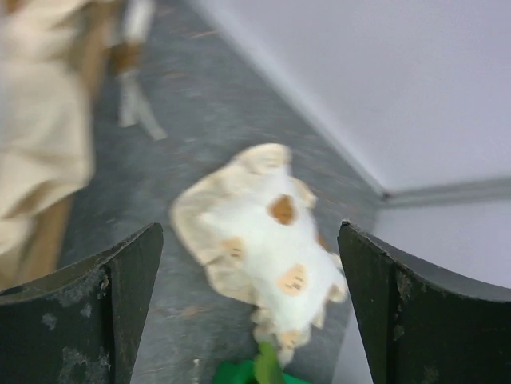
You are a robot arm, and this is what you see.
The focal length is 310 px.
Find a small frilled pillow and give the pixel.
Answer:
(263, 232)
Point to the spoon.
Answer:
spoon not found
